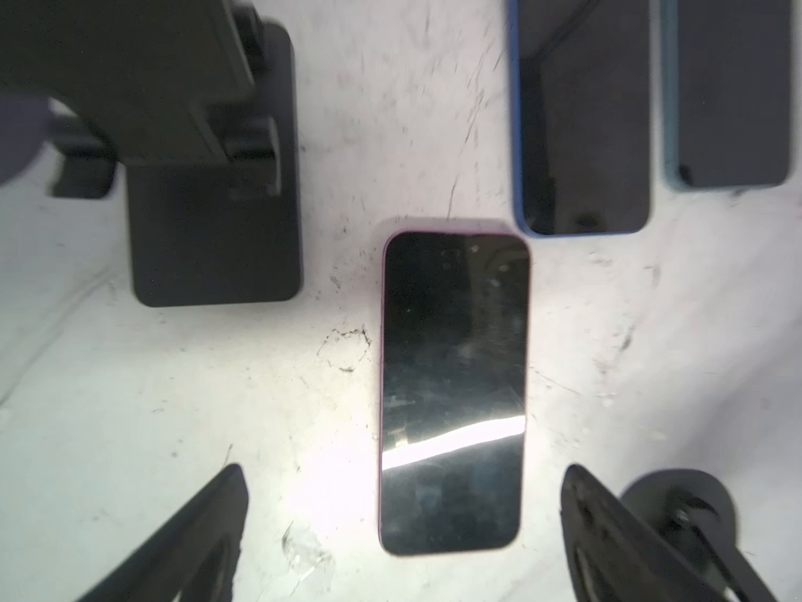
the phone located at (457, 280) width (real) - 0.071 meters
the phone located at (457, 280) tip-to-tip length - 0.145 meters
